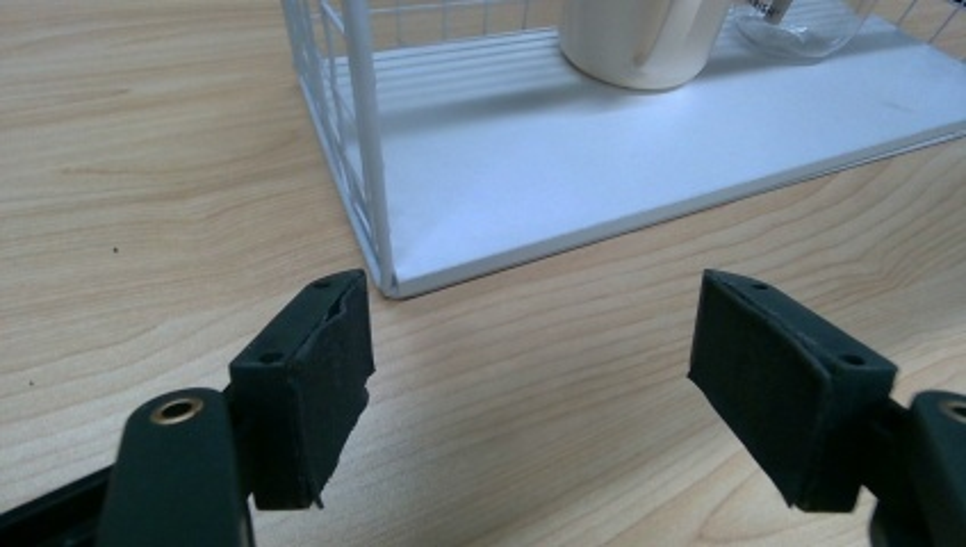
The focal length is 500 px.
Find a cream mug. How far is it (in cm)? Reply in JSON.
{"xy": [639, 42], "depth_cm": 23.5}
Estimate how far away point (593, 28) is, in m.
0.244
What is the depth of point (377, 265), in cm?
19.0
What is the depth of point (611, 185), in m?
0.218
